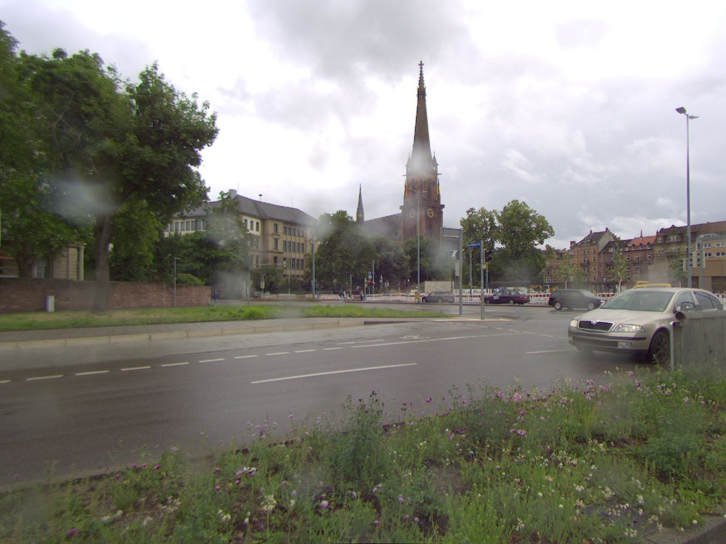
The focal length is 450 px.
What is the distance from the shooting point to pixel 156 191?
63.2ft

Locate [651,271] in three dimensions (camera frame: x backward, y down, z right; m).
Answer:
(-54.00, -0.01, 35.78)

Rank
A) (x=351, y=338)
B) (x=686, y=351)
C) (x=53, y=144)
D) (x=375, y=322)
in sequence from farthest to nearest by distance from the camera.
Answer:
1. (x=53, y=144)
2. (x=375, y=322)
3. (x=351, y=338)
4. (x=686, y=351)

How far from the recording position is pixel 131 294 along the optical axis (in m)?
40.0

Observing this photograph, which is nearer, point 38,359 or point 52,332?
point 38,359

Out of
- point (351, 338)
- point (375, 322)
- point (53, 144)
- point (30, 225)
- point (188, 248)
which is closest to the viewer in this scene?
point (351, 338)

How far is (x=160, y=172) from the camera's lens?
63.9ft

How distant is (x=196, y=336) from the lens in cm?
1372

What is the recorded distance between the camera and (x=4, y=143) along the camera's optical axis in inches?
1117

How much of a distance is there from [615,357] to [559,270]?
139 ft

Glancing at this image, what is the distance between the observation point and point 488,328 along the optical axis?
44.4 ft

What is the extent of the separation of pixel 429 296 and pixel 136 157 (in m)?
37.5

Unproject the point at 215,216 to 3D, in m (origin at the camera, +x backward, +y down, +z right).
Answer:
(-59.32, -6.97, -19.17)

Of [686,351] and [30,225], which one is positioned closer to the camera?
[686,351]

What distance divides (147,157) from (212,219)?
47.3m

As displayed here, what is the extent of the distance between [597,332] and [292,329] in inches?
366

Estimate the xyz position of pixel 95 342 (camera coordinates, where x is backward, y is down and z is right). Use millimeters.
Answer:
(-12349, 1844, -7219)

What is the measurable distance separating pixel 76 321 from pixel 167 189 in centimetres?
710

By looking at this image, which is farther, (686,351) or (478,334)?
(478,334)

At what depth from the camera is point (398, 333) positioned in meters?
12.7

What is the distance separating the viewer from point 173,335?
1338 cm

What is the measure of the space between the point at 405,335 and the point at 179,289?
38992 millimetres

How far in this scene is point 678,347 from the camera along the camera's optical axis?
563 centimetres
